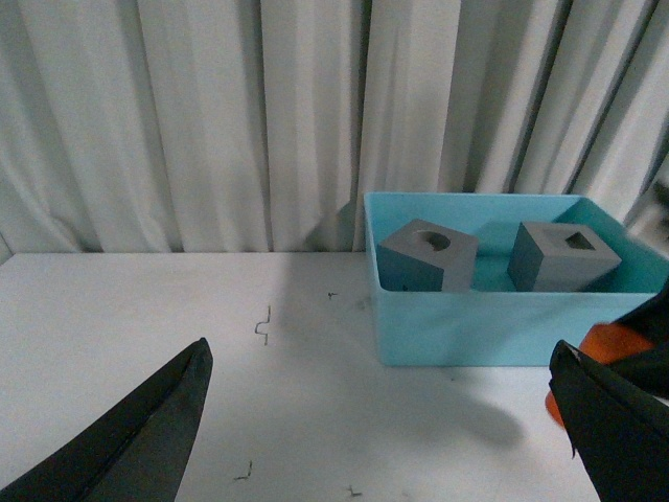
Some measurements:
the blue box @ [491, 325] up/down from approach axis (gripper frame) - down by 8 in
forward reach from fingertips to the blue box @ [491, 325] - 9 in
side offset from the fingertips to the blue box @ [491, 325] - right by 6 in
